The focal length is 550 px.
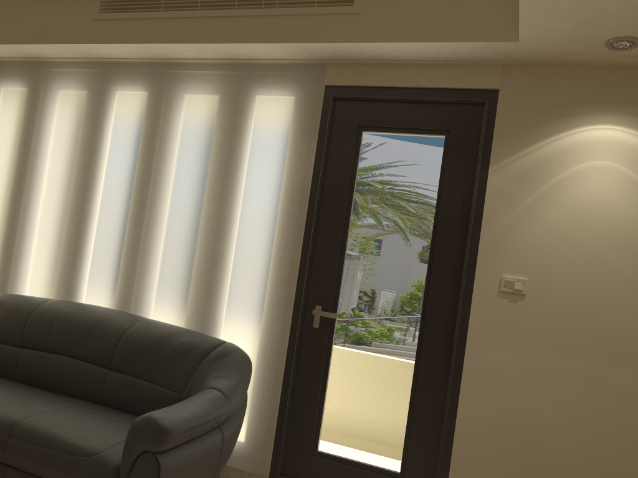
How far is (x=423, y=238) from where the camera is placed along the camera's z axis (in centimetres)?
312

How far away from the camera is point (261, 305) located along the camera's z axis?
3343 mm

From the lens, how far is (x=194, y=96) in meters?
3.64

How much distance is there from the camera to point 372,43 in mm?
2956

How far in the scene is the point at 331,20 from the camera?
3.05 metres

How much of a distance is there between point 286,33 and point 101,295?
211 centimetres

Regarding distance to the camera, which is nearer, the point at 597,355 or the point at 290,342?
the point at 597,355

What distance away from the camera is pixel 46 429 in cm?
257

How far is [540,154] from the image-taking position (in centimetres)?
290

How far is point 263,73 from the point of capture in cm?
348

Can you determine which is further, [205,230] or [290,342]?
[205,230]

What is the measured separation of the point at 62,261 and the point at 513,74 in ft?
10.4

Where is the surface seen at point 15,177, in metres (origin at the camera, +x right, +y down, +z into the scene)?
(-2.25, -0.46, 4.11)

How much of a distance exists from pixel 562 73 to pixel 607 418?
1.76 meters

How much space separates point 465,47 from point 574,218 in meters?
1.04

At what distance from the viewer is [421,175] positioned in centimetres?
316

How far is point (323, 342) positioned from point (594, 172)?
5.66 feet

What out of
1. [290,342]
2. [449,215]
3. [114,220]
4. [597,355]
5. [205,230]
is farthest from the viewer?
[114,220]

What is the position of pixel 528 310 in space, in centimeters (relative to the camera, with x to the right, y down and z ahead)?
(108, 37, 285)

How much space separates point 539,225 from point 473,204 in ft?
1.15

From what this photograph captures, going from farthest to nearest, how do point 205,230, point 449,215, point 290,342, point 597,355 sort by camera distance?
point 205,230 > point 290,342 > point 449,215 > point 597,355

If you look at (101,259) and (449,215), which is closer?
(449,215)

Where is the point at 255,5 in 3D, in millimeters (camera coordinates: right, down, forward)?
(-400, -1464, 3457)
